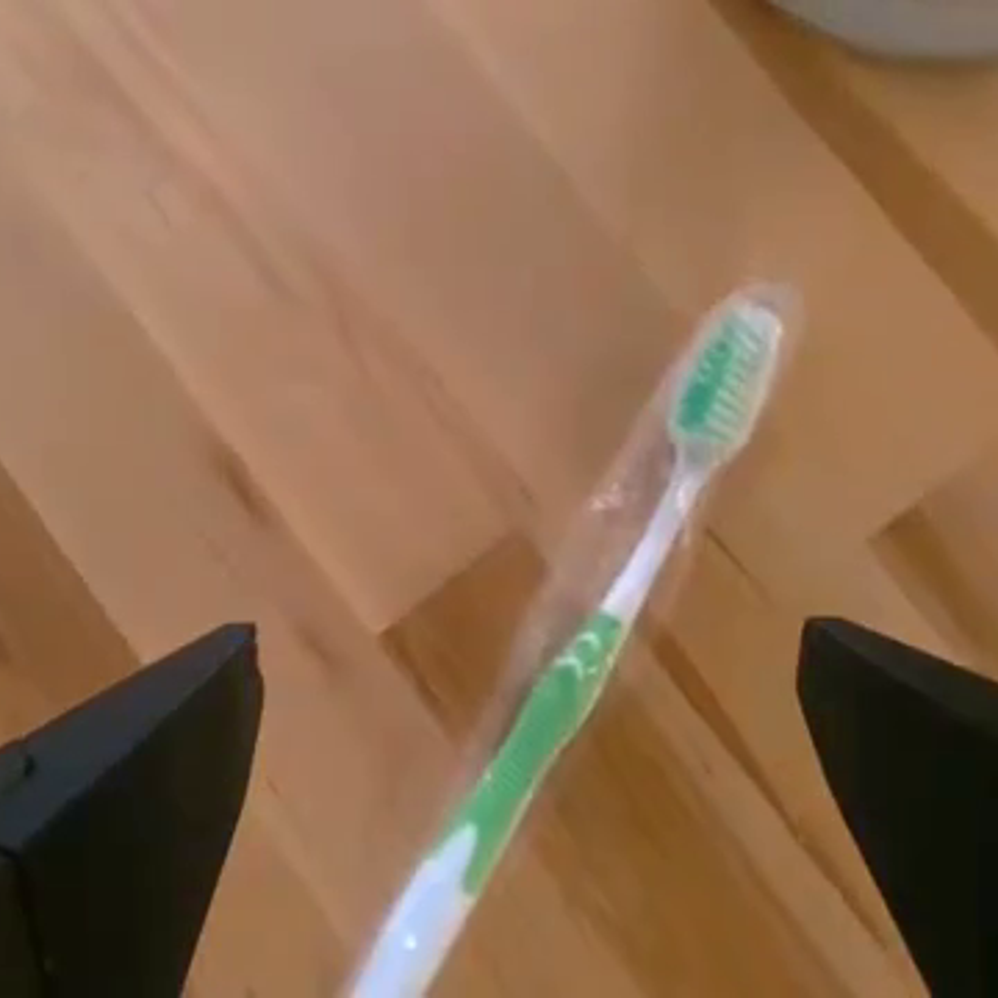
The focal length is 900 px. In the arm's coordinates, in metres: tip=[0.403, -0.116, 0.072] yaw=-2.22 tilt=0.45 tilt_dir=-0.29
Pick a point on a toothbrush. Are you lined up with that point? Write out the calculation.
Toothbrush: pixel (730, 372)
Spot straight below the gripper: (574, 612)
Offset right in the image ≈ 0.031 m
Offset up in the image ≈ 0.047 m
Image right, in the arm's axes = (cos(yaw), sin(yaw)) = (cos(-2.22), sin(-2.22)) = (-0.605, -0.797)
Image up, in the arm's axes = (-sin(yaw), cos(yaw)) = (0.797, -0.605)
Move = offset right × image right + offset up × image up = 0.031 × (-0.605, -0.797) + 0.047 × (0.797, -0.605) = (0.019, -0.053) m
Target = tip + move = (0.403, -0.116) + (0.019, -0.053) = (0.422, -0.169) m
Length of the move = √(0.019² + (-0.053)²) = 0.056 m
Lined up (within 0.02 m)? 0.056 ≥ 0.02, so no
